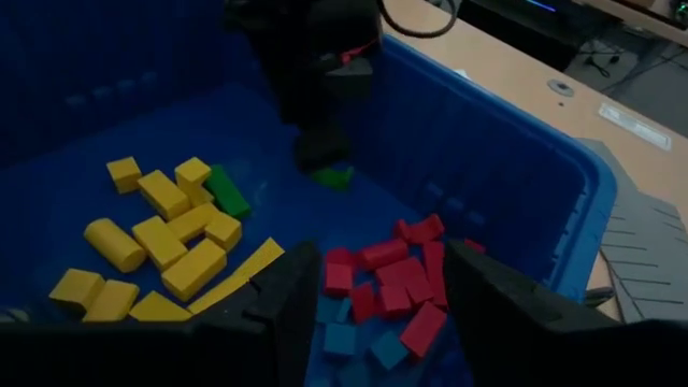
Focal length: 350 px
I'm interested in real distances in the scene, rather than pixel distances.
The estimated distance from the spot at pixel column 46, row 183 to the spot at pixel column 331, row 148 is 14 inches.
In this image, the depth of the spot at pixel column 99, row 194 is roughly 16 inches.
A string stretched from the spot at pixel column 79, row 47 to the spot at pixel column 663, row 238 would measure 37 inches.
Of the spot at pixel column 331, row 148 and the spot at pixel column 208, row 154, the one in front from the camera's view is the spot at pixel column 331, row 148.
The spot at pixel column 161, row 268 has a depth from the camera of 14 inches.
